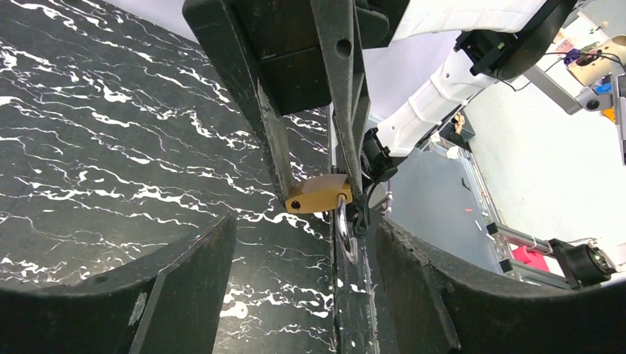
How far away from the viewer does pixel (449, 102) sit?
48.0 cm.
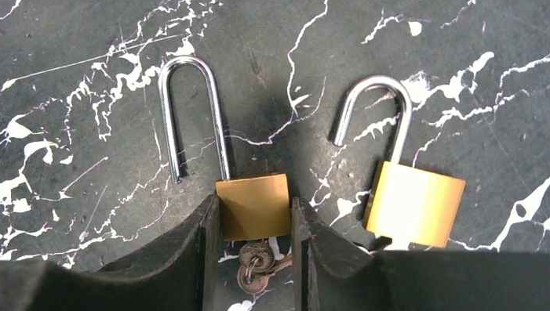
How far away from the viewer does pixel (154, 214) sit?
15.3 cm.
